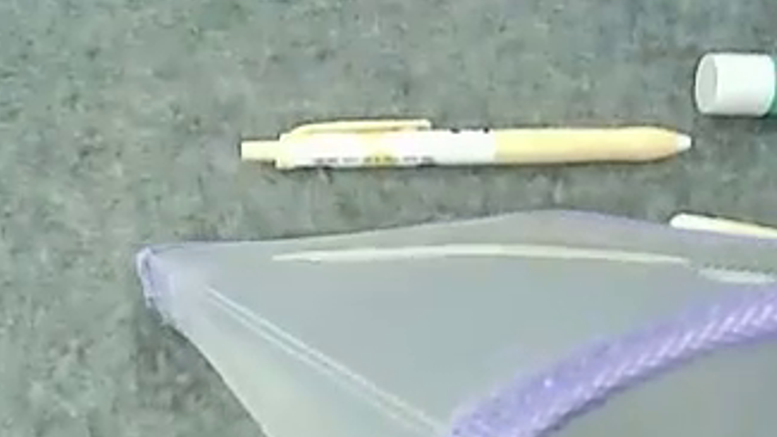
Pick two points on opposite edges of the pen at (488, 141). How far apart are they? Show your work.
Real size ≈ 14.4 cm
Edge pixels: (242, 146), (687, 138)
Size in the image = √((687 − 242)² + (146 − 138)²) = 445 px
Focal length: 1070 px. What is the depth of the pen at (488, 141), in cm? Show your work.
Depth = focal length × real size ÷ size in the image = 1070 × 14.4 ÷ 445 = 34.6 cm
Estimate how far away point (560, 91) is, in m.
0.363
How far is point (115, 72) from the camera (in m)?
0.332
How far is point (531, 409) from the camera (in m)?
0.133
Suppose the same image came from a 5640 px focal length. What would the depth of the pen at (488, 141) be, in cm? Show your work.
Depth = focal length × real size ÷ size in the image = 5640 × 14.4 ÷ 445 = 182.5 cm
